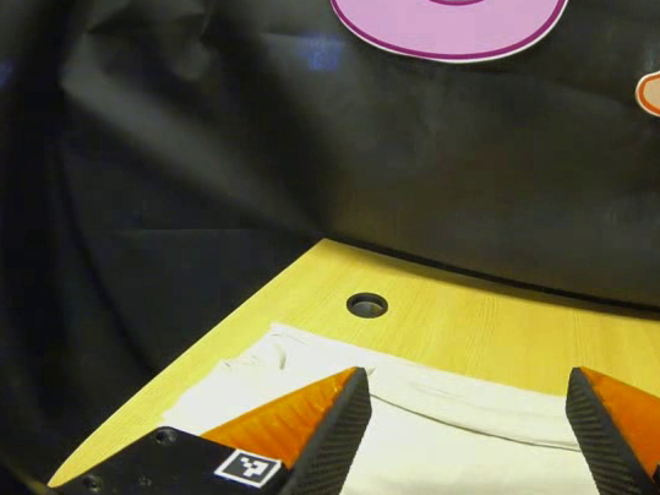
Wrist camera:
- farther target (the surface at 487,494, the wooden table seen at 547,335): the wooden table seen at 547,335
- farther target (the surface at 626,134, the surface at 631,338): the surface at 631,338
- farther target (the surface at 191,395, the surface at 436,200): the surface at 436,200
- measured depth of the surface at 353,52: 34.6 centimetres
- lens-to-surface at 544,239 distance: 36.7 centimetres
